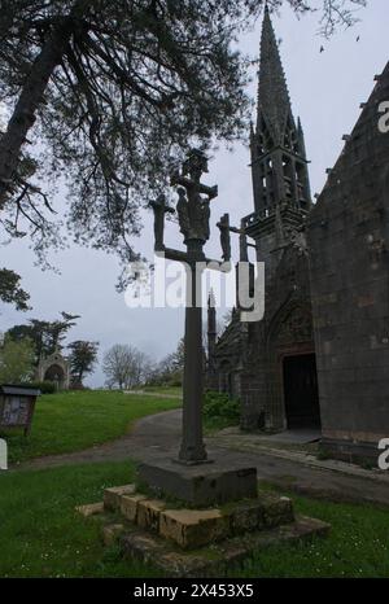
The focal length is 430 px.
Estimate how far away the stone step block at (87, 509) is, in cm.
569.5
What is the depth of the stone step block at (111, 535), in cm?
467.6
